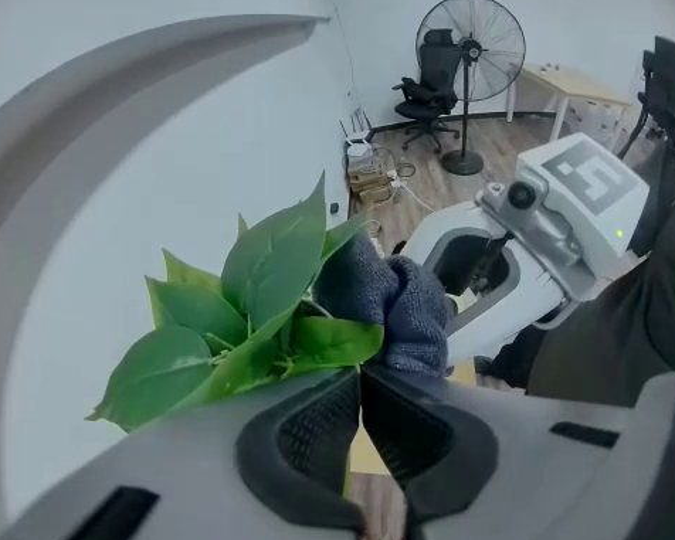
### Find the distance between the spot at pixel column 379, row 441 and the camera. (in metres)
It's roughly 0.08 meters from the lens.

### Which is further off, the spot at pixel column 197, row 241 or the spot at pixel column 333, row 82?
I'd go with the spot at pixel column 333, row 82.

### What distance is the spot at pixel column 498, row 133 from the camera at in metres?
Looks like 1.73 meters.

